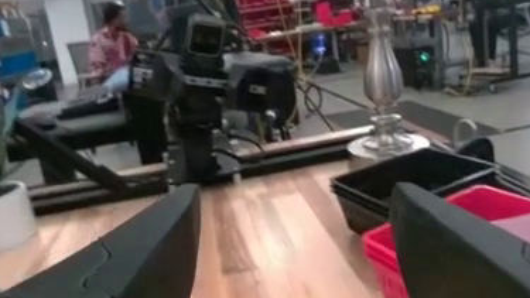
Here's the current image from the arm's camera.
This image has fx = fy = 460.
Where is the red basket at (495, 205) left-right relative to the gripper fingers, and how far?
right 8.7 inches
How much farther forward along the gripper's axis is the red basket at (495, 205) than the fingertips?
approx. 11.1 inches
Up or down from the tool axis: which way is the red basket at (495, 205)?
down
